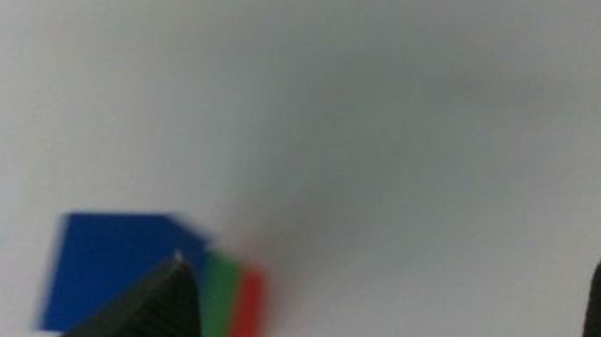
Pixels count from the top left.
Prompt: Tell me the distance between the camera and the point at column 220, row 123.
a) 0.896 meters
b) 0.478 meters
Response: b

Prompt: Could you tell me how far apart the point at column 416, row 72 and the point at column 126, row 312 really are?
a) 0.186 meters
b) 0.865 meters
c) 0.401 meters
d) 0.086 meters
Response: c

Prompt: How far apart are the point at column 505, row 155 and the point at column 394, row 203 in real space, point to point?
a) 0.085 meters
b) 0.151 meters
Response: a

Prompt: does the camera sit more than 0.23 meters from the point at column 416, row 72
a) No
b) Yes
Response: b

Prompt: Is the point at column 126, row 312 or is the point at column 394, row 203 the farther one from the camera?
a) the point at column 394, row 203
b) the point at column 126, row 312
Response: a

